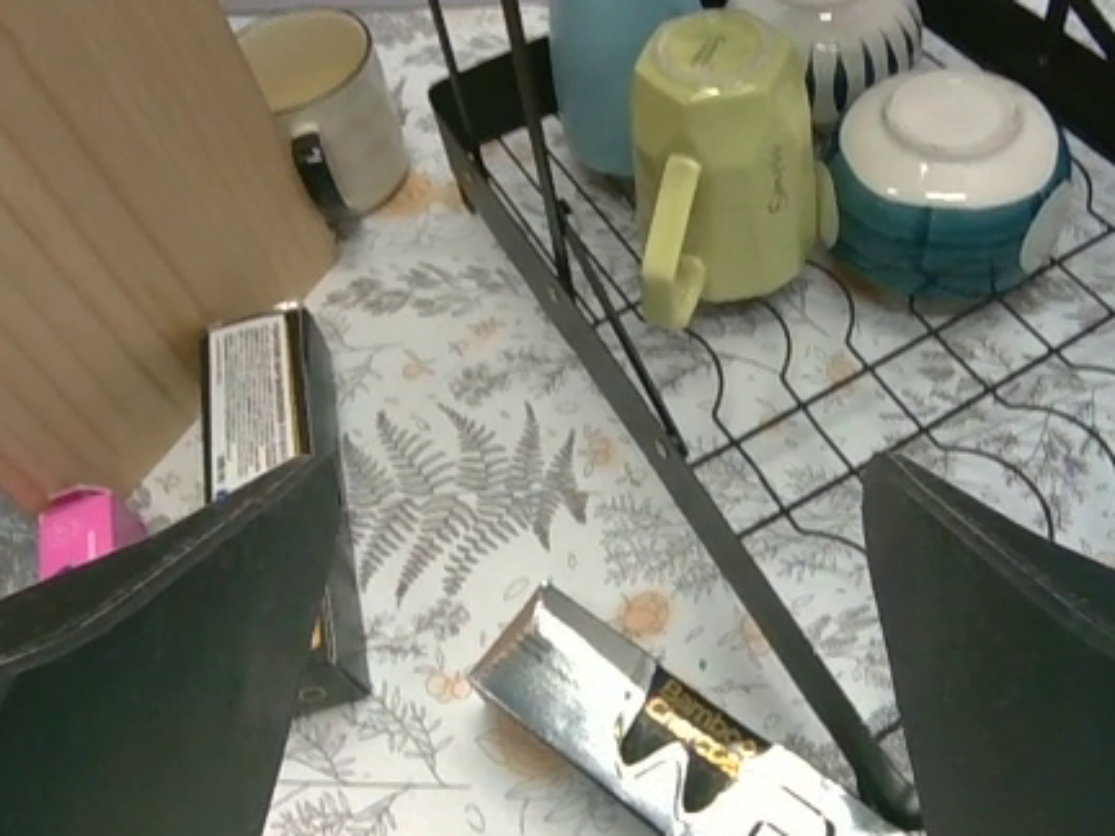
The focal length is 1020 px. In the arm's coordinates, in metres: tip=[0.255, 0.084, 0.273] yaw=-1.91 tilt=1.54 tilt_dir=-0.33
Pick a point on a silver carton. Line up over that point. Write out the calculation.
Silver carton: at (711, 783)
Going straight down, the gripper lands at: (695, 833)
Offset right in the image ≈ 0.006 m
Offset up in the image ≈ 0.016 m
Image right, in the arm's axes = (cos(yaw), sin(yaw)) = (cos(-1.91), sin(-1.91)) = (-0.333, -0.943)
Image up, in the arm's axes = (-sin(yaw), cos(yaw)) = (0.943, -0.333)
Move = offset right · image right + offset up · image up = 0.006 · (-0.333, -0.943) + 0.016 · (0.943, -0.333) = (0.013, -0.011) m
Target = tip + move = (0.255, 0.084) + (0.013, -0.011) = (0.268, 0.073) m
Distance to move = √(0.013² + (-0.011)²) = 0.017 m
Lined up to begin with (within 0.02 m)? 0.017 < 0.02, so yes
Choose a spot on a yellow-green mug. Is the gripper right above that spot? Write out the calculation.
Yellow-green mug: at (723, 161)
Going straight down, the gripper lands at: (695, 833)
Offset right in the image ≈ 0.028 m
Offset up in the image ≈ 0.233 m
Image right, in the arm's axes = (cos(yaw), sin(yaw)) = (cos(-1.91), sin(-1.91)) = (-0.333, -0.943)
Image up, in the arm's axes = (-sin(yaw), cos(yaw)) = (0.943, -0.333)
Move = offset right · image right + offset up · image up = 0.028 · (-0.333, -0.943) + 0.233 · (0.943, -0.333) = (0.210, -0.104) m
Target = tip + move = (0.255, 0.084) + (0.210, -0.104) = (0.465, -0.020) m
Distance to move = √(0.210² + (-0.104)²) = 0.234 m
Lined up (within 0.02 m)? 0.234 ≥ 0.02, so no
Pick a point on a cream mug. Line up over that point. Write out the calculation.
Cream mug: at (321, 101)
Going straight down, the gripper lands at: (695, 833)
Offset right in the image ≈ -0.165 m
Offset up in the image ≈ 0.328 m
Image right, in the arm's axes = (cos(yaw), sin(yaw)) = (cos(-1.91), sin(-1.91)) = (-0.333, -0.943)
Image up, in the arm's axes = (-sin(yaw), cos(yaw)) = (0.943, -0.333)
Move = offset right · image right + offset up · image up = -0.165 · (-0.333, -0.943) + 0.328 · (0.943, -0.333) = (0.364, 0.046) m
Target = tip + move = (0.255, 0.084) + (0.364, 0.046) = (0.619, 0.130) m
Distance to move = √(0.364² + 0.046²) = 0.367 m
Lined up to begin with (within 0.02 m)? 0.367 ≥ 0.02, so no
